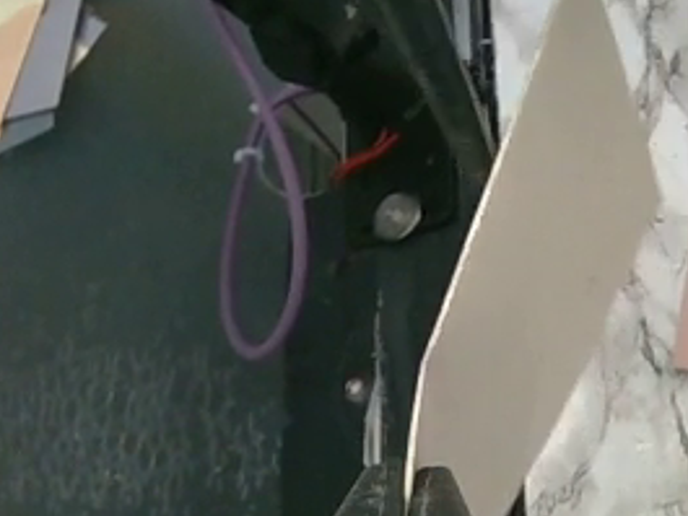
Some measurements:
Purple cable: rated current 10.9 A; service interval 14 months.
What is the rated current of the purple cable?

The purple cable's rated current is 10.9 A.

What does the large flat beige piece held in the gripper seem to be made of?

It seems to be made of cardboard or a similar stiff sheet material.

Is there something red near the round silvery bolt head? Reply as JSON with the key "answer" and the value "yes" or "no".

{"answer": "yes"}

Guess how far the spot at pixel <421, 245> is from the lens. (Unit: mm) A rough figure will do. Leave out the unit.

561

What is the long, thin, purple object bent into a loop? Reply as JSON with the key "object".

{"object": "cable"}

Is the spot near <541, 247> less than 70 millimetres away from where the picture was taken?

No.

